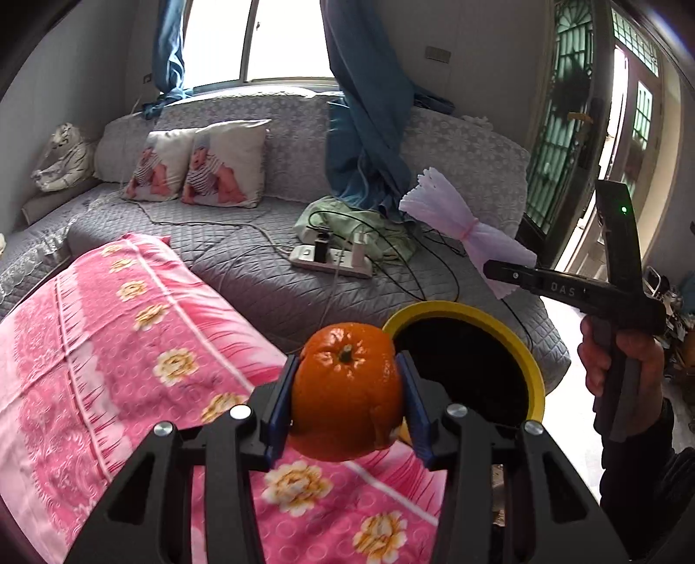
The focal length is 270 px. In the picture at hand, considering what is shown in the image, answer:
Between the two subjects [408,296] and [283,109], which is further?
[283,109]

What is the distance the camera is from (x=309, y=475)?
6.86 inches

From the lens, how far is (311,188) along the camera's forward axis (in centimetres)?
101.1

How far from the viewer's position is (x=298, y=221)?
0.765m

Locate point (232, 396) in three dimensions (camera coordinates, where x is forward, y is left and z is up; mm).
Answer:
(218, 107, -94)

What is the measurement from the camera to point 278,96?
3.029 ft

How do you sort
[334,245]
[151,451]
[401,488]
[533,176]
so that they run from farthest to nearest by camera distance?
[533,176] → [334,245] → [401,488] → [151,451]

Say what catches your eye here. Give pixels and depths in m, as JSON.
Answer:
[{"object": "orange", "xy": [348, 386], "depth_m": 0.088}, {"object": "pink bedspread", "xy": [130, 347], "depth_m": 0.228}]

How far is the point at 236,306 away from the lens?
23.32 inches

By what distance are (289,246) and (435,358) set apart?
460 mm

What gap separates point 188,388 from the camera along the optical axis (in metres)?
0.212

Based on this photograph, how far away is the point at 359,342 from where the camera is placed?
0.335 feet

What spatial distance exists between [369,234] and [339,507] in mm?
636

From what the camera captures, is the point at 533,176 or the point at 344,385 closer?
the point at 344,385

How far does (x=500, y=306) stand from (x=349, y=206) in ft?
1.715

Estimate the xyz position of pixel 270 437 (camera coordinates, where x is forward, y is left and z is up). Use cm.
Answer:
(6.9, 2.3, -4.2)

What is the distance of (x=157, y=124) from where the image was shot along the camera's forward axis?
1018mm

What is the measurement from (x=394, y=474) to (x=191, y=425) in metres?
0.182
